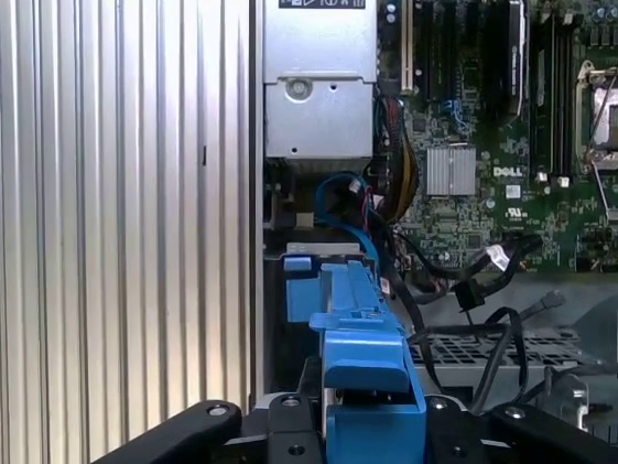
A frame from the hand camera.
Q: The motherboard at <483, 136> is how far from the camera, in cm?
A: Roughly 39.2 cm.
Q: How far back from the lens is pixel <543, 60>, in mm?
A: 372 mm, roughly.
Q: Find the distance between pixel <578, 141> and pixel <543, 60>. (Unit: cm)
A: Around 8.1 cm, point to point.
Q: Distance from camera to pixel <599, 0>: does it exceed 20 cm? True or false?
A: true
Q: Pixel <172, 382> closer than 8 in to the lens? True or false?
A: false
